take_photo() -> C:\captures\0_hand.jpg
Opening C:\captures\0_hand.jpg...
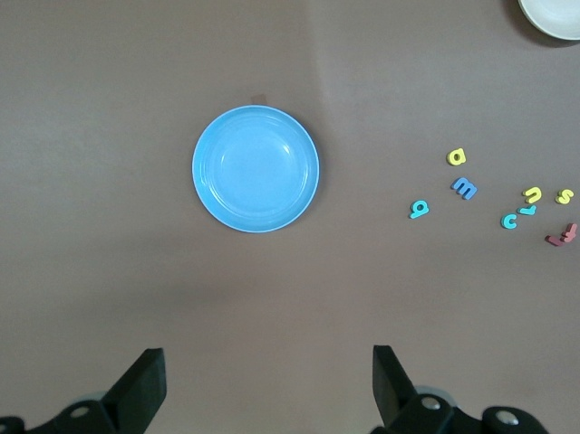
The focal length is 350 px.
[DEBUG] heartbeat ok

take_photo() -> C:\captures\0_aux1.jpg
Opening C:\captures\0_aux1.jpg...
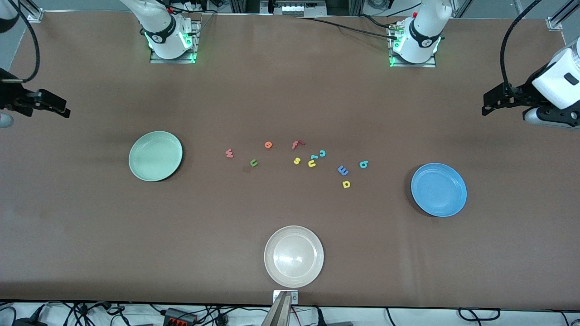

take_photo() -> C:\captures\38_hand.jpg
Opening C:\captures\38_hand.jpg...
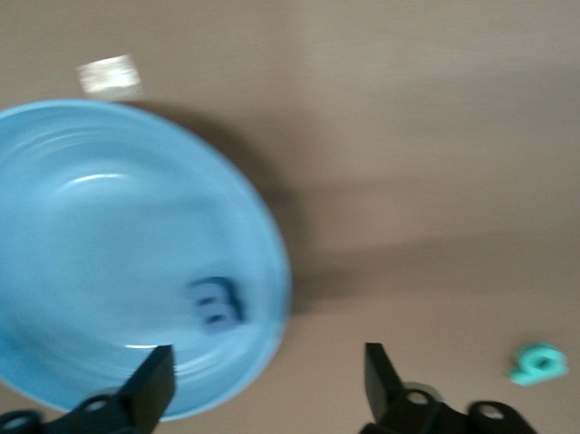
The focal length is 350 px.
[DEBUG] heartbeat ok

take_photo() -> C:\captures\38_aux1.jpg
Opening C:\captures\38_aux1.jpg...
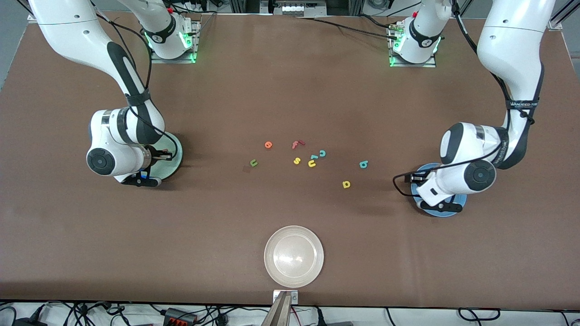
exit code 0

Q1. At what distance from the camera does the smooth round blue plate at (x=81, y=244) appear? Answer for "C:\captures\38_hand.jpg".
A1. Roughly 205 mm from the viewpoint.

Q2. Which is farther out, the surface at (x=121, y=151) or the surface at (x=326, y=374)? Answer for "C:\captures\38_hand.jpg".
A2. The surface at (x=326, y=374) is further away.

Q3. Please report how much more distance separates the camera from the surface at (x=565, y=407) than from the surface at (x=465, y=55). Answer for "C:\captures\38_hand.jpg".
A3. Approximately 76 mm.

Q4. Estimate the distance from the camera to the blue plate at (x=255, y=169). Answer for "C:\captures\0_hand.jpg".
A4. Depth: 568 mm.

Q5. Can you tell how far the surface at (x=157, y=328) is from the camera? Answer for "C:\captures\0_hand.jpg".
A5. It's roughly 618 mm from the lens.

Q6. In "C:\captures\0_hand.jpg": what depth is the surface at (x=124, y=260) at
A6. Roughly 595 mm from the viewpoint.

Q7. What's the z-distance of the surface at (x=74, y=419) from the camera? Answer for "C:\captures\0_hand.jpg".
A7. The surface at (x=74, y=419) sits about 99 mm away.

